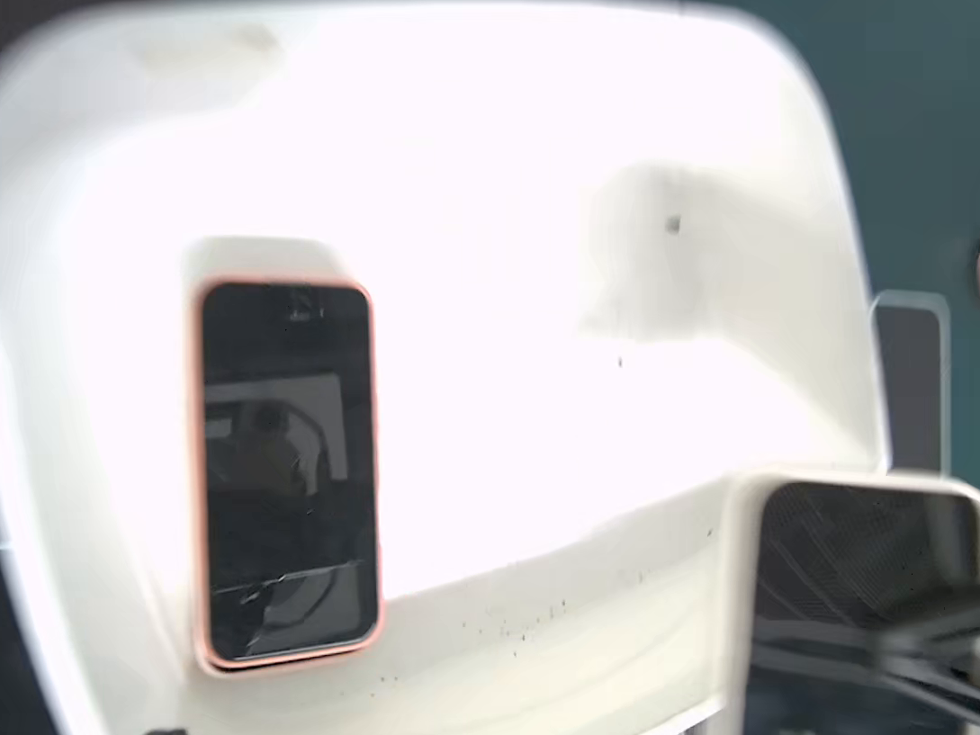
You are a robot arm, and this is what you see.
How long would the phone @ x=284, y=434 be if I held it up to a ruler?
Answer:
In the real world, the longest dimension of the phone @ x=284, y=434 is about 14.7 centimetres.
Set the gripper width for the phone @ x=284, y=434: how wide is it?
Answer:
A gripper closing on the phone @ x=284, y=434 needs an opening of about 7.0 centimetres.
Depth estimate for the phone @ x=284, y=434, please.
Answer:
The distance from the camera to the phone @ x=284, y=434 comes out to 24.8 centimetres.
